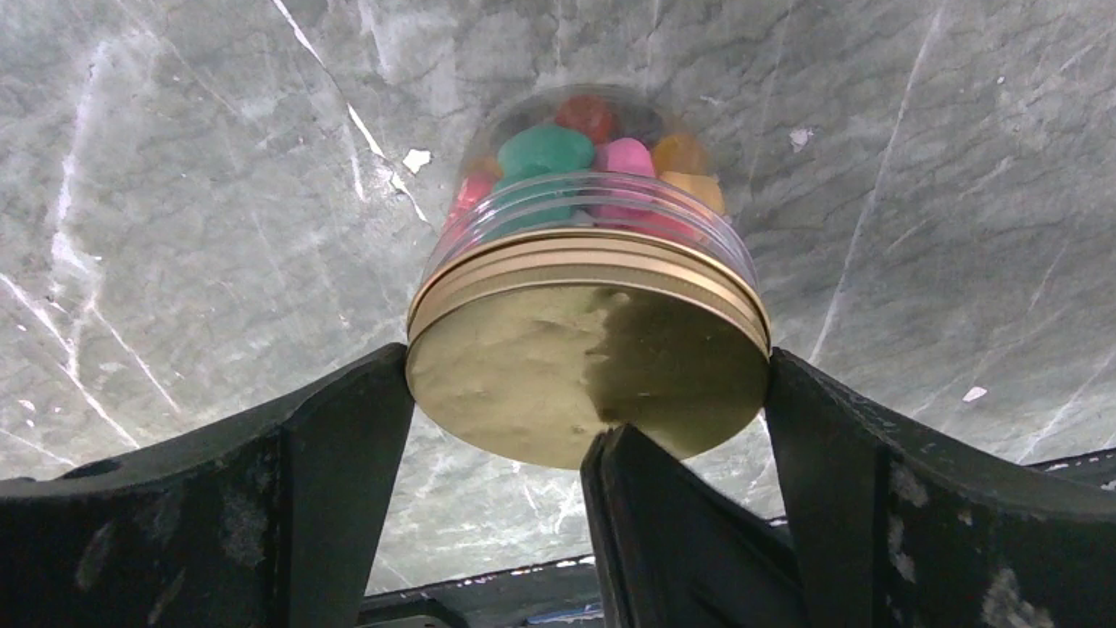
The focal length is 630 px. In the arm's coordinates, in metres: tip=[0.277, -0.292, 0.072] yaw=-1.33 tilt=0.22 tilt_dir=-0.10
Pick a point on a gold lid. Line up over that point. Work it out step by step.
Gold lid: at (586, 329)
Spot straight below the gripper: (587, 357)
Gap right in the image ≈ 0.000 m
Gap up in the image ≈ 0.021 m
Image right, in the arm's axes = (cos(yaw), sin(yaw)) = (cos(-1.33), sin(-1.33)) = (0.238, -0.971)
Image up, in the arm's axes = (-sin(yaw), cos(yaw)) = (0.971, 0.238)
Move = gap right × image right + gap up × image up = 0.000 × (0.238, -0.971) + 0.021 × (0.971, 0.238) = (0.020, 0.005) m
New position = tip + move = (0.277, -0.292) + (0.020, 0.005) = (0.297, -0.287) m
Length of the move = √(0.020² + 0.005²) = 0.021 m
Already lined up (within 0.02 m)? 0.021 ≥ 0.02, so no
